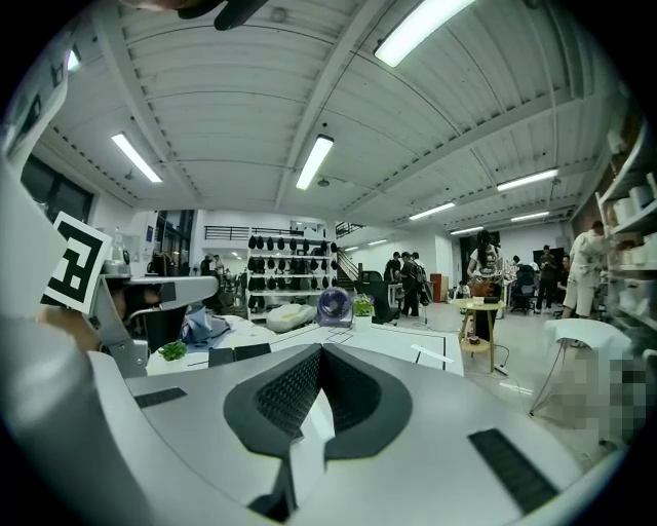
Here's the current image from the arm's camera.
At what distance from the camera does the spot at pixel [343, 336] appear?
0.60m.
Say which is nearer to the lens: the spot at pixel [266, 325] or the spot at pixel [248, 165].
The spot at pixel [248, 165].
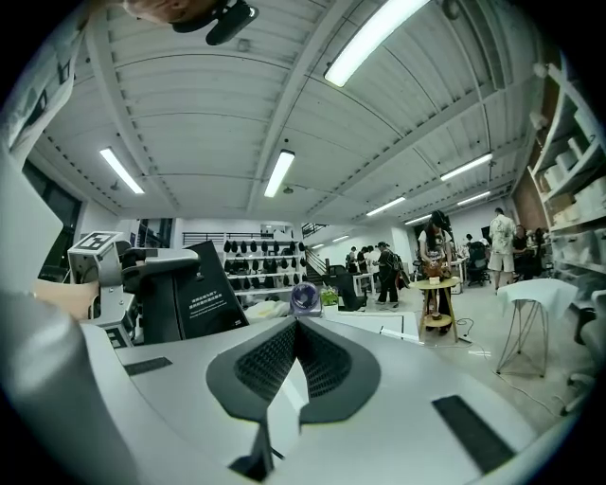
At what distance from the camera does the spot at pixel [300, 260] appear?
3.88m.
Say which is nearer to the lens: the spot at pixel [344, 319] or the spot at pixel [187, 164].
The spot at pixel [344, 319].
